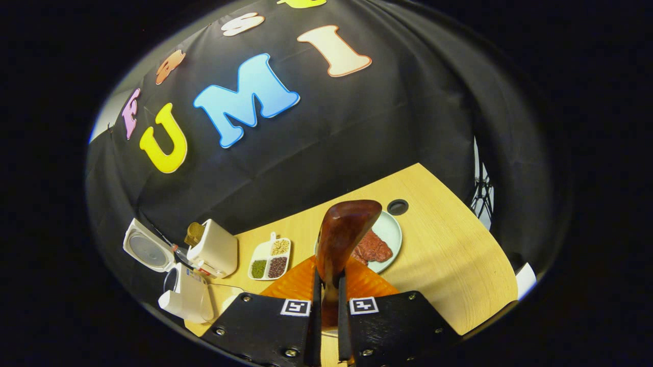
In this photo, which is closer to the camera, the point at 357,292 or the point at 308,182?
the point at 357,292

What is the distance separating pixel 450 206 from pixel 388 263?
19.9cm

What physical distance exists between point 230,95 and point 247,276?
70.0cm

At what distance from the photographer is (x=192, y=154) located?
1.622 ft

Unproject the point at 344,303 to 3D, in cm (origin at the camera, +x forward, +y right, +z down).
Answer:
(6.6, 0.9, 6.9)

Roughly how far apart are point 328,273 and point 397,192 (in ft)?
1.24

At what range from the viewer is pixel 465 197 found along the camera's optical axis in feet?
1.77

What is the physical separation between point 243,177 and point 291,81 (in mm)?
439

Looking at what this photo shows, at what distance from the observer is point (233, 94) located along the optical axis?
0.42 m

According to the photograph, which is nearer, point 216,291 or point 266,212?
point 216,291

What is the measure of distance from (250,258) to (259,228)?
5.96 inches

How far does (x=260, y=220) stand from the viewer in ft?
2.24

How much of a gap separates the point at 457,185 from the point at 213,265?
0.97 m

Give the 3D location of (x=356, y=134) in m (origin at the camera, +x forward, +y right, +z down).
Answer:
(0.519, 0.095, -0.202)

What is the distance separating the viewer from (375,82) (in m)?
0.42

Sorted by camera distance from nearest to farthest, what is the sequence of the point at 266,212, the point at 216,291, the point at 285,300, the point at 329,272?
the point at 285,300 < the point at 329,272 < the point at 216,291 < the point at 266,212

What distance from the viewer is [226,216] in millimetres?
650

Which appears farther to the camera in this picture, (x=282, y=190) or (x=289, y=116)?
(x=282, y=190)

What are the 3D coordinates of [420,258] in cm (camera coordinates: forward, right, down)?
(24.3, 17.3, 15.0)

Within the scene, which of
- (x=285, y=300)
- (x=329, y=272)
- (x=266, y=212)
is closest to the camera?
(x=285, y=300)

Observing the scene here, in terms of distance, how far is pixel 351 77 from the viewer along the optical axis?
41.6cm

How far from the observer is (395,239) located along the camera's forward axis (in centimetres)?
29.3

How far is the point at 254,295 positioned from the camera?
0.06 m
